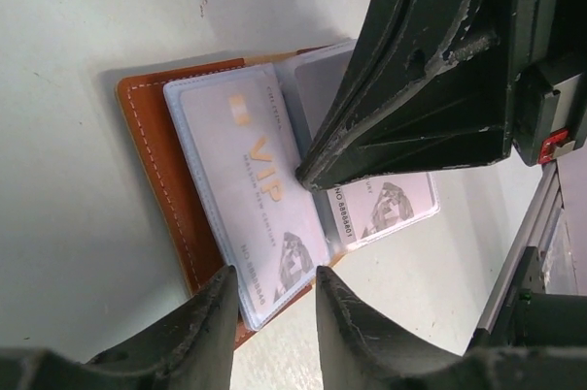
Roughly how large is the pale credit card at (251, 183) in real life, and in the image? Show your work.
Real size: about 9.1 cm
Opposite edges: (218, 75), (287, 300)
Apparent size = sqrt((287 - 218)^2 + (300 - 75)^2) = 235 px
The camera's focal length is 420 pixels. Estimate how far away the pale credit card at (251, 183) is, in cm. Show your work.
Distance from the camera = focal length * real size / apparent size = 420 * 9.1 / 235 = 16.3 cm
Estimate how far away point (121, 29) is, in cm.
13.8
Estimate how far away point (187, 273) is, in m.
0.15
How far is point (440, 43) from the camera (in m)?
0.10
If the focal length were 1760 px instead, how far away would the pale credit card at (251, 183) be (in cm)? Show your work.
Distance from the camera = focal length * real size / apparent size = 1760 * 9.1 / 235 = 68.2 cm
